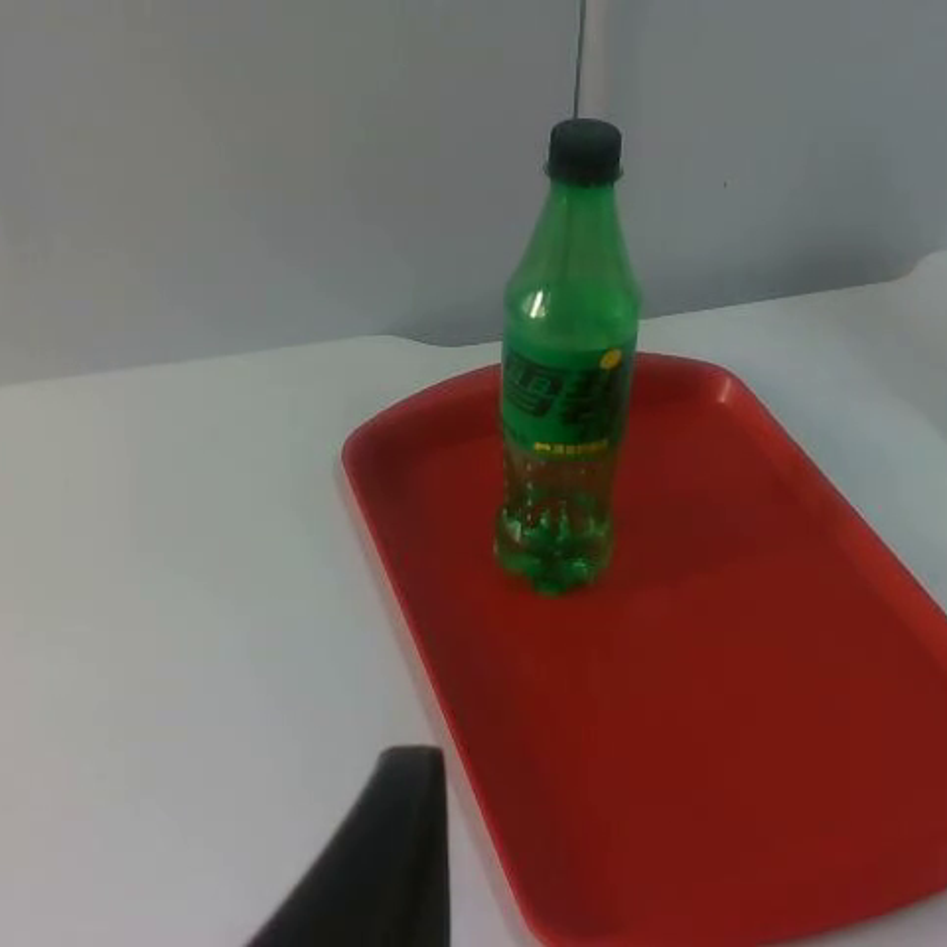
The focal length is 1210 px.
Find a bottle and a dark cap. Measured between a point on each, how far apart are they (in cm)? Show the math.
Bottle: pixel (571, 336), depth ≈ 51.8 cm
Dark cap: pixel (582, 146), depth ≈ 47.8 cm
Difference in the image plane ≈ 6.9 cm
Depth difference = 51.8 - 47.8 = 4.0 cm
Total distance = √(difference in the image plane² + depth difference²) = √(6.9² + 4.0²) = 8.0 cm
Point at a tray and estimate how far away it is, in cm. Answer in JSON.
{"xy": [744, 740], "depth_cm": 55.4}
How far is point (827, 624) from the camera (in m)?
0.610
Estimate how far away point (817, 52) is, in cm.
76.3
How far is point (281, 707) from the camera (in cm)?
56.5
